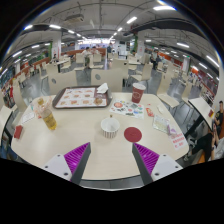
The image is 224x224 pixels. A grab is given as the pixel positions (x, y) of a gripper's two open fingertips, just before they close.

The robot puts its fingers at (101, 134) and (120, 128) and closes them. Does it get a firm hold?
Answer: Yes

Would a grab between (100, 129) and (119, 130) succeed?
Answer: Yes

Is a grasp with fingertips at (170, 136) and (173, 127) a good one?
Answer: Yes

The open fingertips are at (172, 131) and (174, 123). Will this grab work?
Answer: No

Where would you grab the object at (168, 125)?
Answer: [[166, 133], [177, 136]]

